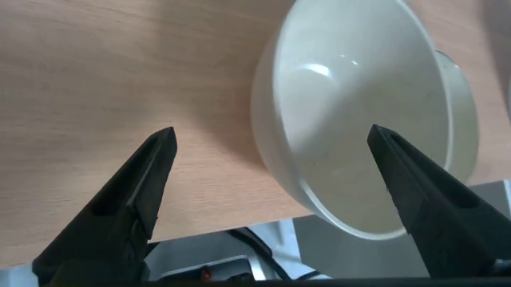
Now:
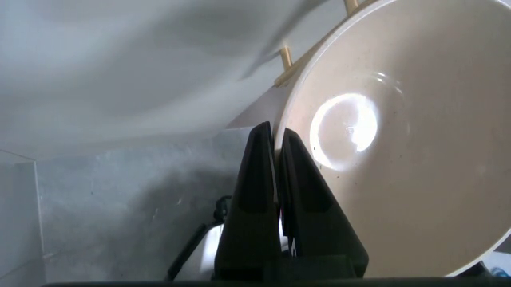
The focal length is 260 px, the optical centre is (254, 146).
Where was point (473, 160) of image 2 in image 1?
out of view
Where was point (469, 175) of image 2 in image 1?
out of view
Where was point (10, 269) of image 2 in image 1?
out of view
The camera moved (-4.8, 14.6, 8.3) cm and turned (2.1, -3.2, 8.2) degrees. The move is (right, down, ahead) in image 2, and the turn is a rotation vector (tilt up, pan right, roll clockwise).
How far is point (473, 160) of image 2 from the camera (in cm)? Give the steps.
Match in image 1: out of view, so can't triangulate
Depth ≈ 14.8 cm
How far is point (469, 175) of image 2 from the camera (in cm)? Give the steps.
Match in image 1: out of view, so can't triangulate
Depth ≈ 14.9 cm
